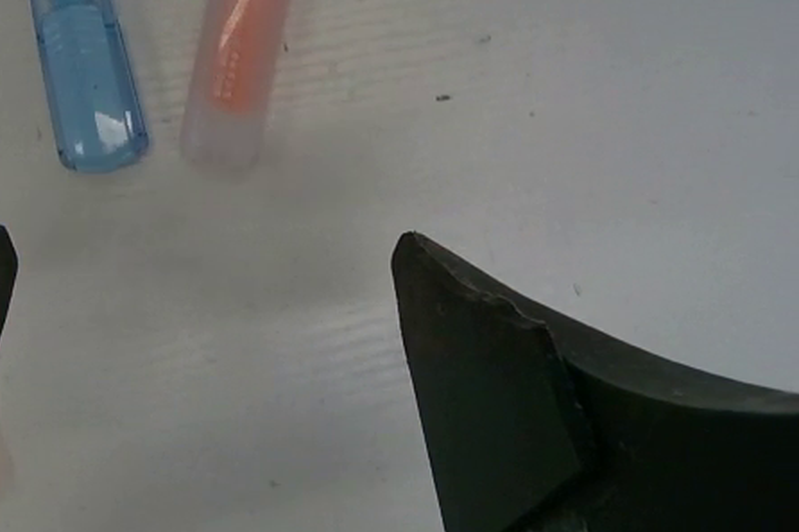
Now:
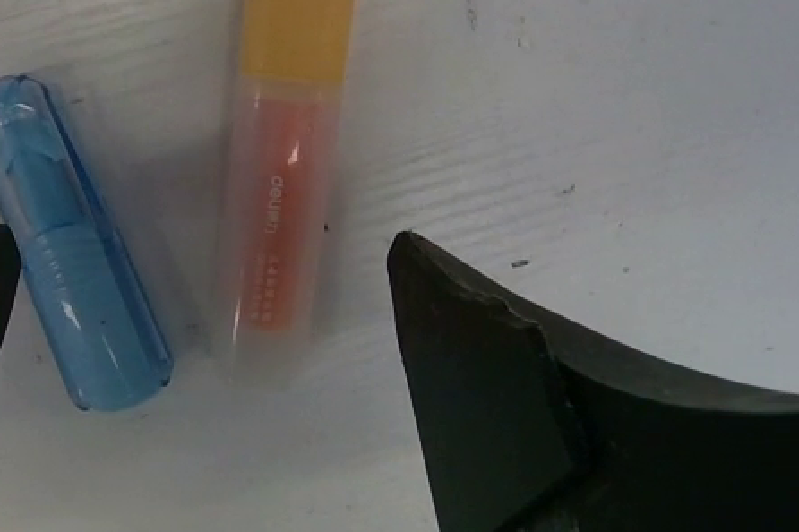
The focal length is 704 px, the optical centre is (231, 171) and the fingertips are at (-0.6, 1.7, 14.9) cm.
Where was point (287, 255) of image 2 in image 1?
[249, 48]
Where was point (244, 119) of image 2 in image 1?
out of view
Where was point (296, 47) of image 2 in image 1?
out of view
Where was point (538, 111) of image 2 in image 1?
out of view
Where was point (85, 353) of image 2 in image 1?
[76, 113]
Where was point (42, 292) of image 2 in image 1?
[49, 59]
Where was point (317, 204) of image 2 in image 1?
[277, 10]
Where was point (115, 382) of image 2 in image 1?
[97, 141]
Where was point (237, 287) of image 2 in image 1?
[206, 72]
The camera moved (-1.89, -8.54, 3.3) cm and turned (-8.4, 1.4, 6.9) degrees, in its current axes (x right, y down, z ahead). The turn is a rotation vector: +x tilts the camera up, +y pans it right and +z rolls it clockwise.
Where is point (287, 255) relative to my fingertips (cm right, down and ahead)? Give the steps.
Match in image 1: (249, 48)
Lens distortion: small
Corrected for the turn = (249, 48) rotated by (8.4, -1.4, -6.9) degrees = (210, -62)
Disparity in y = -62 − 255 = -317 px
Pixels from centre = -62 − 171 = -233 px
Depth = (focal length × move down − pixels from centre × move ahead) / disparity = (704 × (-8.54) − (-233) × 3.3) / (-317) = (-6012.16 − (-768.9)) / (-317) = -5243.26 / (-317) = 16.5 cm
Right of the camera = (x − centre x) × depth / focal length = (287 − 231) × 16.5 / 704 = 1.3 cm
Down from the camera = (y − centre y) × depth / focal length = (255 − 171) × 16.5 / 704 = 2.0 cm
Offset = (right, down, depth) − fingertips = (1.3, 2.0, 16.5) − (-0.6, 1.7, 14.9) = (1.9, 0.3, 1.6) cm
Would the fingertips close on that exact spot? maybe
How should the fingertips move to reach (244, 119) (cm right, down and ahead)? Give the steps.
Match in image 1: out of view, so can't triangulate
Estimated depth ≈ 16.0 cm
Right of the camera = (x − centre x) × depth / focal length = (244 − 231) × 16.0 / 704 = 0.3 cm
Down from the camera = (y − centre y) × depth / focal length = (119 − 171) × 16.0 / 704 = -1.2 cm
Offset = (right, down, depth) − fingertips = (0.3, -1.2, 16.0) − (-0.6, 1.7, 14.9) = (0.9, -2.9, 1.1) cm
Would the fingertips close on that exact spot? no
